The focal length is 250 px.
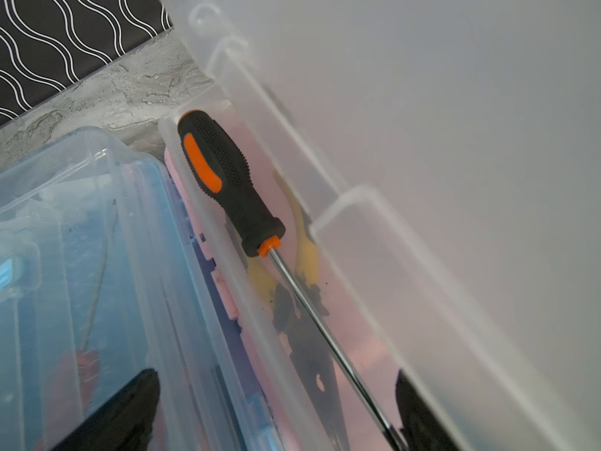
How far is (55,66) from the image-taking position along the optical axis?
1.046 ft

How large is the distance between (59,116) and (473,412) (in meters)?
0.461

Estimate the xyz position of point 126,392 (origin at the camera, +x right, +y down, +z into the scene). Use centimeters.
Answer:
(-5.3, 4.8, 7.5)

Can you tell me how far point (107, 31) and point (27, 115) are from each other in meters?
0.154

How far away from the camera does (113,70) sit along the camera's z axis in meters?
0.308

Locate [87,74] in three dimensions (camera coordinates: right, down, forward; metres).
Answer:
(-0.320, -0.211, 0.342)

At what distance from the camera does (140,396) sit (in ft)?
0.257

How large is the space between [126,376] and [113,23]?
0.424m

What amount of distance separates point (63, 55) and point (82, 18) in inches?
2.17

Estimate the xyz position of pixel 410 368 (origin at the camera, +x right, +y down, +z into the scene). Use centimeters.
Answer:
(3.5, 4.3, 8.6)

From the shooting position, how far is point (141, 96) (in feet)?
0.954

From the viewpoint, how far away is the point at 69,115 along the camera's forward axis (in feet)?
0.965

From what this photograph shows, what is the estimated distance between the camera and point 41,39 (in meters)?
0.296

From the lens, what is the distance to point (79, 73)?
0.337 metres

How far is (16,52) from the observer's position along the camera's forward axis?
28.9cm

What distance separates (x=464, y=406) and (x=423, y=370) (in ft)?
0.041

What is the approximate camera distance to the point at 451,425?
74mm
